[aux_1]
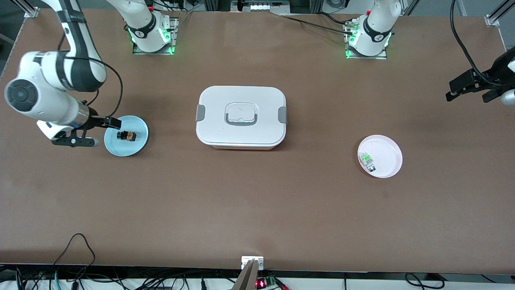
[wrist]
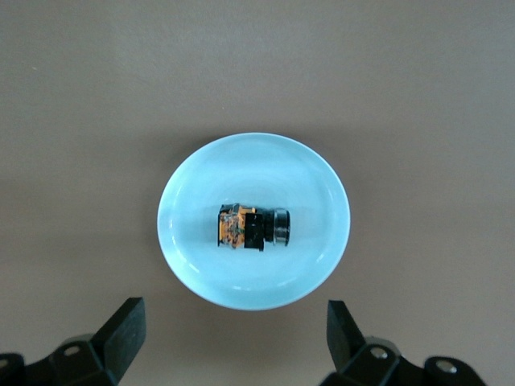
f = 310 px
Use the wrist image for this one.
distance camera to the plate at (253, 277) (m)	0.33
